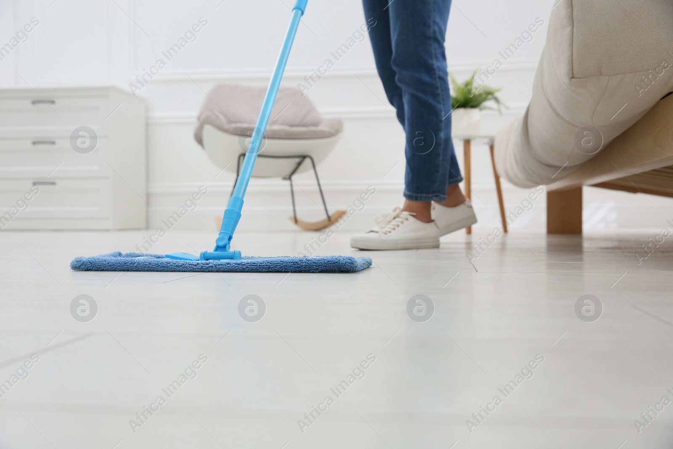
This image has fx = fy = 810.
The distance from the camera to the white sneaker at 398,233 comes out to 7.2 feet.
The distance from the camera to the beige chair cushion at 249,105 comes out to 12.8 feet.
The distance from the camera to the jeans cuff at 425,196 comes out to 7.2 feet.
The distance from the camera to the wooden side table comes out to 11.0 feet.
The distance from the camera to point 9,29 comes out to 14.5 feet.
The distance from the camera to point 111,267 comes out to 5.8 feet.
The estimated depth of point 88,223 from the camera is 12.6 feet.
